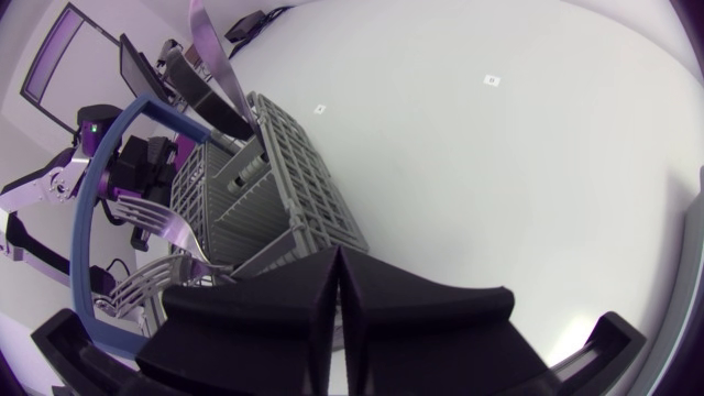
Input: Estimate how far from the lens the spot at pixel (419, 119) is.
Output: ~0.255 metres.
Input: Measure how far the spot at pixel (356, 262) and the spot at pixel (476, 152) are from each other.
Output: ~0.188 metres.
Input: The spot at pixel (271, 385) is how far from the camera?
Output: ~0.029 metres.
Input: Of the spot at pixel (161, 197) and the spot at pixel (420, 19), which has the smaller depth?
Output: The spot at pixel (161, 197).
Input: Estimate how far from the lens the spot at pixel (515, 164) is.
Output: ~0.183 metres.
